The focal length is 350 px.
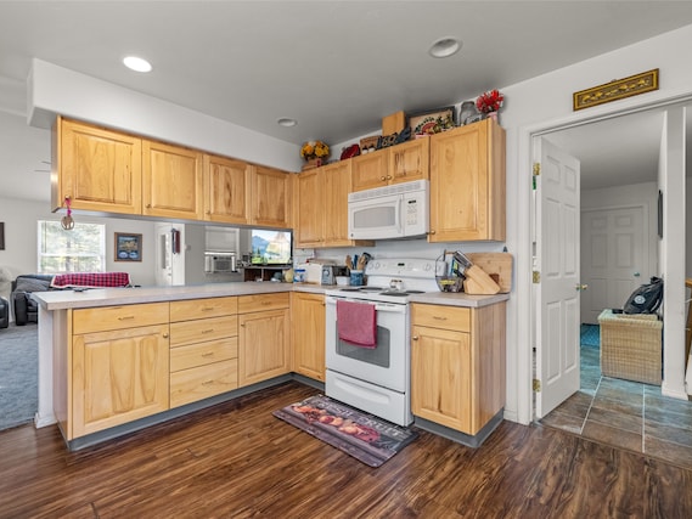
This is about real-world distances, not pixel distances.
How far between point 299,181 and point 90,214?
192 cm

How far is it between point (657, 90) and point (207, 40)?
2547 millimetres

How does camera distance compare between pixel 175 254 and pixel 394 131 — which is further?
pixel 175 254

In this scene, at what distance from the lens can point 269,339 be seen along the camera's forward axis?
3035 mm

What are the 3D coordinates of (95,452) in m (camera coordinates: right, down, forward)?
(-1.49, 1.15, 2.00)

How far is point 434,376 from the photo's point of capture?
229 centimetres

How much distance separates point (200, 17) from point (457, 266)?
2220mm

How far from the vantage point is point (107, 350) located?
6.88 ft

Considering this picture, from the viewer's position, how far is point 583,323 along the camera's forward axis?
6.41 metres

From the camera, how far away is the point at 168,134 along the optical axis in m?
2.75

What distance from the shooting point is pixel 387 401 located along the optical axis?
243cm

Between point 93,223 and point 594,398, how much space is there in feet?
28.5

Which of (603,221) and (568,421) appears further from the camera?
(603,221)

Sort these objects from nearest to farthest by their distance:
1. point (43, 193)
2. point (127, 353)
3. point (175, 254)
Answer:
point (127, 353) → point (175, 254) → point (43, 193)

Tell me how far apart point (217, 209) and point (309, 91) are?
131cm

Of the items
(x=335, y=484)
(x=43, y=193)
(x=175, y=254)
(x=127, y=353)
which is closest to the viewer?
(x=335, y=484)

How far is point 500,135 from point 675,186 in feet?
6.07

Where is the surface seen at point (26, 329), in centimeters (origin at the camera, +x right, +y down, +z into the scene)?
(-529, 117, 550)

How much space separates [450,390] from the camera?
223 centimetres

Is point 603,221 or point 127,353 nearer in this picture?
point 127,353

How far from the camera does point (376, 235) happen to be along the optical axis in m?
2.96

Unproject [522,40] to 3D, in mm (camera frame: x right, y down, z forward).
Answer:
(1004, -1254, 2058)

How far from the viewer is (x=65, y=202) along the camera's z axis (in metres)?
2.27
